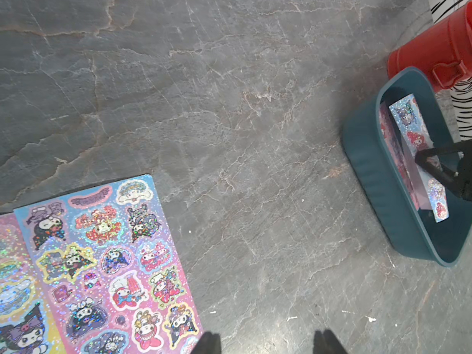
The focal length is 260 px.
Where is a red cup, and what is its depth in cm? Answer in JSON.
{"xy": [451, 51], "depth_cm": 36.1}
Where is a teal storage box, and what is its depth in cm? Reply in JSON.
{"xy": [423, 238], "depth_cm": 32.5}
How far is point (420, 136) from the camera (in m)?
0.37
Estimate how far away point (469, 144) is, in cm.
30.2
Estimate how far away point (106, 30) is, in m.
0.21
